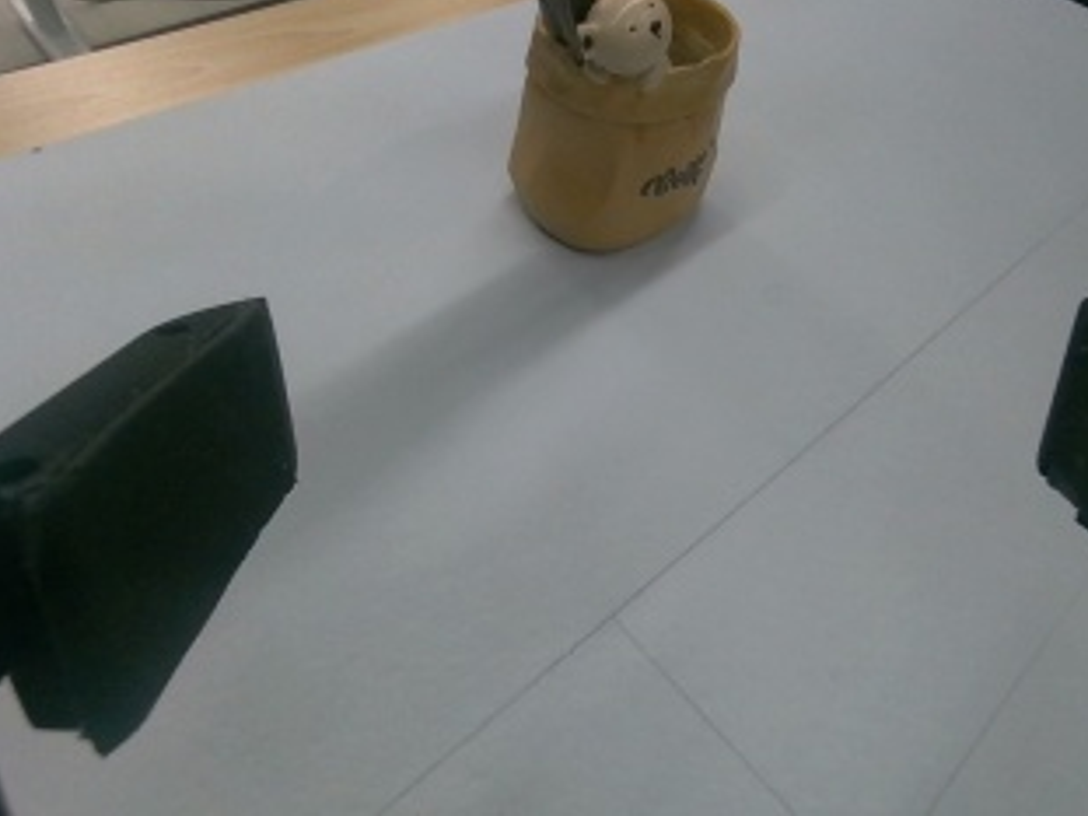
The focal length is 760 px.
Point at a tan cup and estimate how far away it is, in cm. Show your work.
Position in the image: (617, 141)
Opposite edges: (526, 93), (714, 136)
Size in pixels = √((714 - 526)² + (136 - 93)²) = 193 px
Physical size ≈ 7.2 cm
Depth = focal length · physical size / size in pixels = 760 · 7.2 / 193 = 28.4 cm
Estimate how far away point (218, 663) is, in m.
0.197
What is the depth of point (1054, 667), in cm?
22.5
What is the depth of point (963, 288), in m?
0.326
